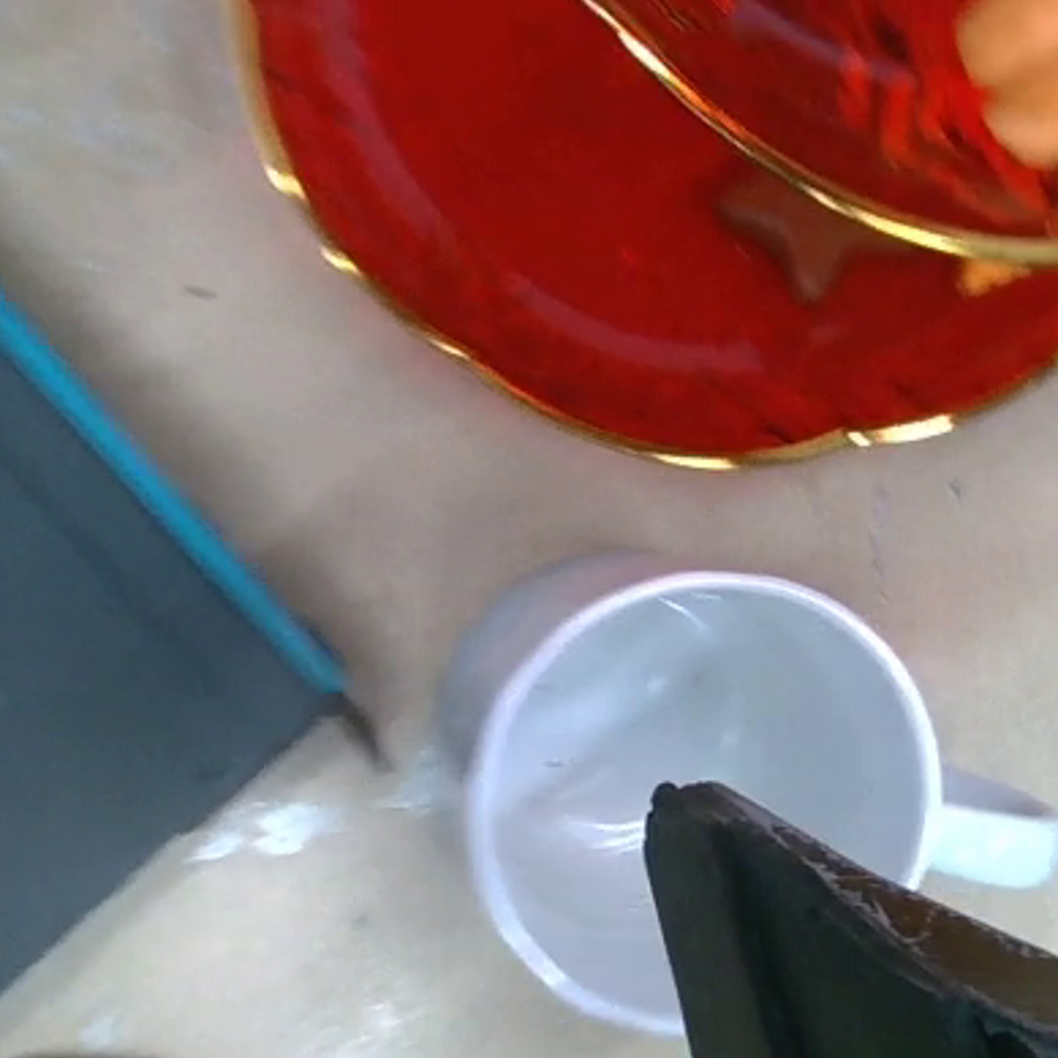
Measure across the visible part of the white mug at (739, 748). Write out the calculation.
Actual size ~ 8.7 cm
Opposite edges: (470, 859), (908, 679)
Size in pixels = sqrt((908 - 470)**2 + (859 - 679)**2) = 474 px
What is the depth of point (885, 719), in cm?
22.0
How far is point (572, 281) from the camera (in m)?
0.28
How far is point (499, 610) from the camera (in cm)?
29.1
